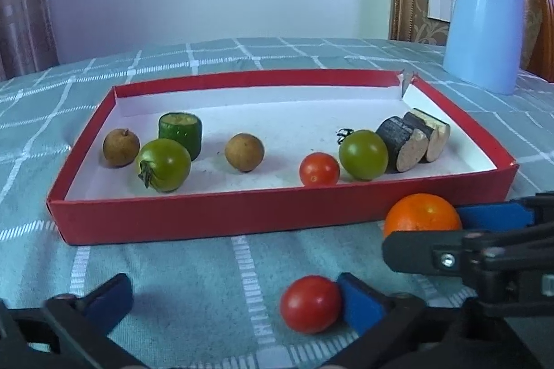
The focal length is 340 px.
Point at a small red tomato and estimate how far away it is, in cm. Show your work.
Location: (312, 300)
Endpoints: (281, 314), (340, 295)
Size in pixels = √((340 - 281)² + (314 - 295)²) = 62 px
Physical size ≈ 2.5 cm
Depth = focal length × physical size / size in pixels = 340 × 2.5 / 62 = 13.7 cm
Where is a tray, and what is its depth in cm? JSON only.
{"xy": [297, 112], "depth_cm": 30.4}
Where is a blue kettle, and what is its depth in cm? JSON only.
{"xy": [483, 51], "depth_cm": 39.5}
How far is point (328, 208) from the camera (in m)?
0.177
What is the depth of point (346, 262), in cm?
16.7
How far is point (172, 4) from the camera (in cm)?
98.9
